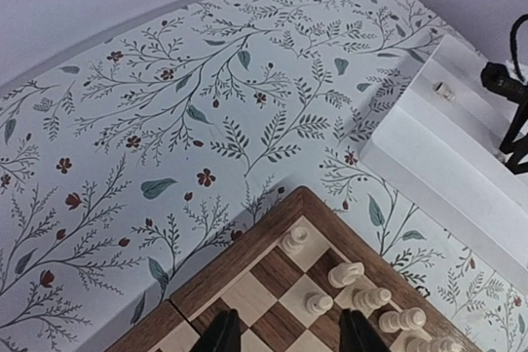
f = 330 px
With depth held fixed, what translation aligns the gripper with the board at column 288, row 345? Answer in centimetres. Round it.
0 to the left and 13 down
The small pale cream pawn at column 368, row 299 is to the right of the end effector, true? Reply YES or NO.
YES
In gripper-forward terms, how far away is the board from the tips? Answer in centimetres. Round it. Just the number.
7
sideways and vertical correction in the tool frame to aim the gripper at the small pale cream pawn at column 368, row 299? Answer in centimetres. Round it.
6 to the right and 11 down
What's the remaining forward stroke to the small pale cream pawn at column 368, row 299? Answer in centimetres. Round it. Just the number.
10
